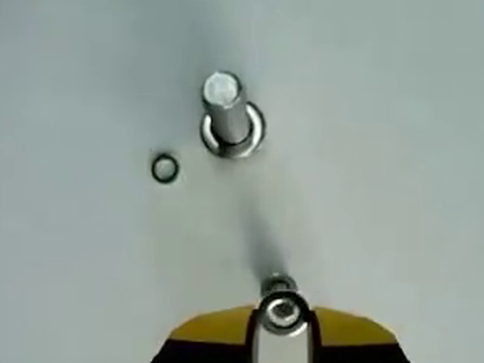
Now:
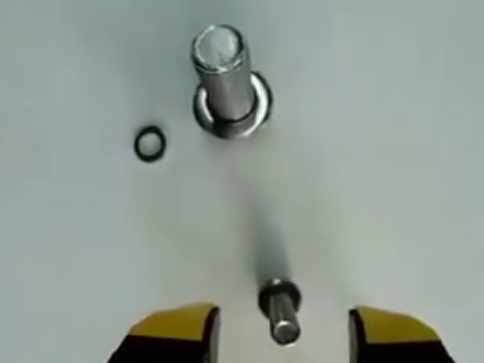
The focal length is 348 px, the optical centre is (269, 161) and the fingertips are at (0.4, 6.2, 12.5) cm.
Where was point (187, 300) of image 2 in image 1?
[221, 306]
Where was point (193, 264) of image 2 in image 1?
[209, 272]
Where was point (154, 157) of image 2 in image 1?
[169, 179]
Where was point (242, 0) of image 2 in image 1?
[233, 28]
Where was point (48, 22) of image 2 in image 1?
[56, 65]
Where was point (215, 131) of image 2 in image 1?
[219, 153]
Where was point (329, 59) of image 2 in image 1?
[312, 80]
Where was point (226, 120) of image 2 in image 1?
[229, 143]
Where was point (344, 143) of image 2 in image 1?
[329, 152]
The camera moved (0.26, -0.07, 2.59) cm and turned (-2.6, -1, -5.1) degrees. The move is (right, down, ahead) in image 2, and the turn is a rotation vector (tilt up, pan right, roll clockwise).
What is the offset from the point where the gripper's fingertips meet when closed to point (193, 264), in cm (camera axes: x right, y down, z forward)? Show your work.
Same point in image 1: (209, 272)
Lens distortion: too large to triangulate
Depth by eye ≈ 15.8 cm
Right of the camera ≈ -3.6 cm
Down from the camera ≈ 4.9 cm
Offset = (right, down, depth) - fingertips = (-3.6, 4.9, 15.8) - (0.4, 6.2, 12.5) = (-4.0, -1.3, 3.3) cm
Between the fingers? no
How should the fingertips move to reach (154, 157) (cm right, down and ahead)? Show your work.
Same point in image 1: (169, 179)
Lens distortion: small
Without the rotation = (169, 179) rotated by (2.6, 1, 5.1) degrees = (175, 155)
Disparity in x = 175 - 154 = 21 px
Pixels from centre = 175 - 269 = -94 px
Depth = (focal length × move right - pixels from centre × move ahead) / disparity = (348 × 0.26 - (-94) × 2.59) / 21 = (90.48 - (-243.46)) / 21 = 333.94 / 21 = 15.9 cm
Right of the camera = (x - centre x) × depth / focal length = (154 - 269) × 15.9 / 348 = -5.3 cm
Down from the camera = (y - centre y) × depth / focal length = (157 - 161) × 15.9 / 348 = -0.2 cm
Offset = (right, down, depth) - fingertips = (-5.3, -0.2, 15.9) - (0.4, 6.2, 12.5) = (-5.7, -6.4, 3.4) cm
Between the fingers? no
